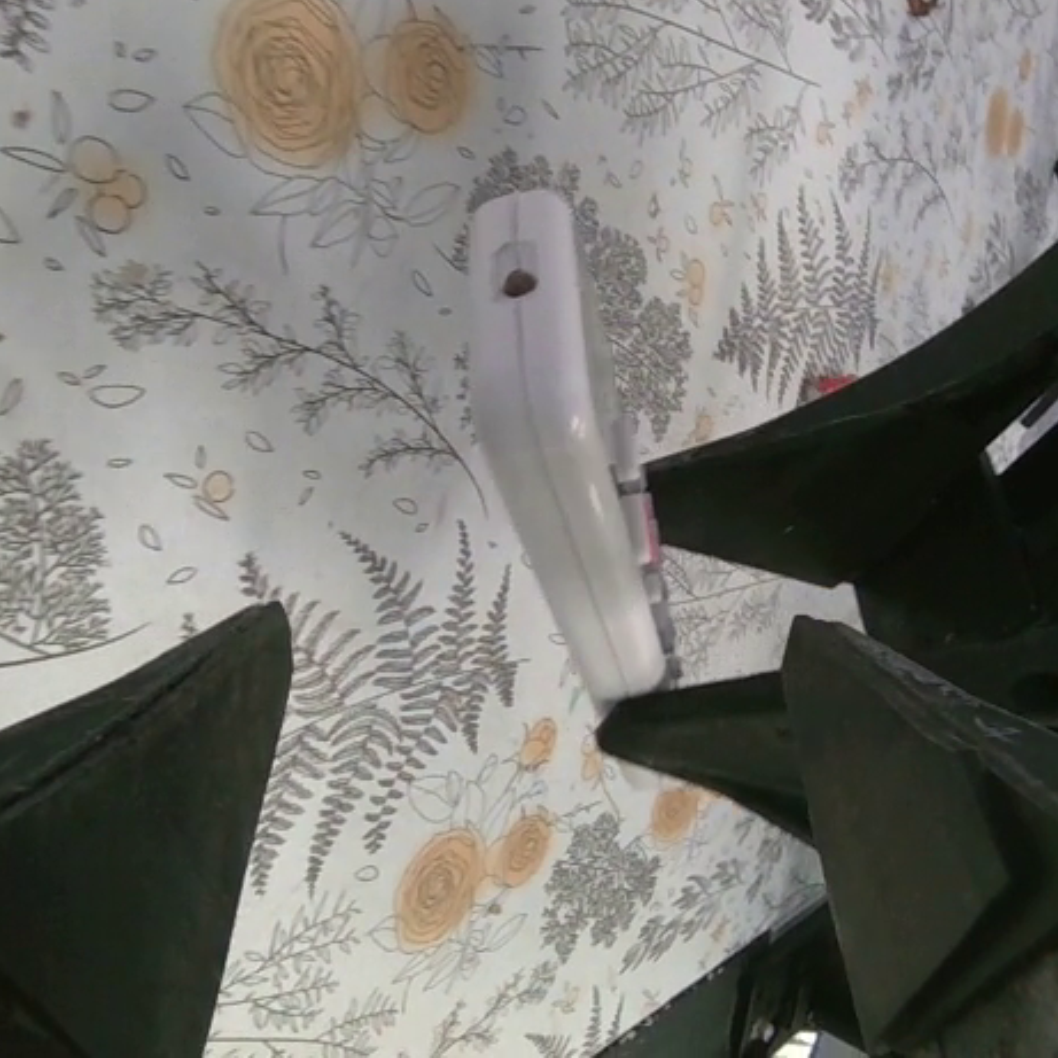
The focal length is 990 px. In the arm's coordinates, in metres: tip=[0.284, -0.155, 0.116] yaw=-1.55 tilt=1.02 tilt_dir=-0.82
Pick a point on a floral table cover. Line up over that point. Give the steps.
Floral table cover: at (24, 209)
Where the gripper would land: (163, 521)
Gap right in the picture ≈ -0.022 m
Gap up in the picture ≈ 0.064 m
Picture right, in the arm's axes = (cos(yaw), sin(yaw)) = (cos(-1.55), sin(-1.55)) = (0.021, -1.000)
Picture up, in the arm's axes = (-sin(yaw), cos(yaw)) = (1.000, 0.021)
Move = gap right × picture right + gap up × picture up = -0.022 × (0.021, -1.000) + 0.064 × (1.000, 0.021) = (0.064, 0.023) m
Goal = tip + move = (0.284, -0.155) + (0.064, 0.023) = (0.348, -0.132) m
Distance to move = √(0.064² + 0.023²) = 0.068 m
Lined up to begin with (within 0.02 m)? 0.068 ≥ 0.02, so no
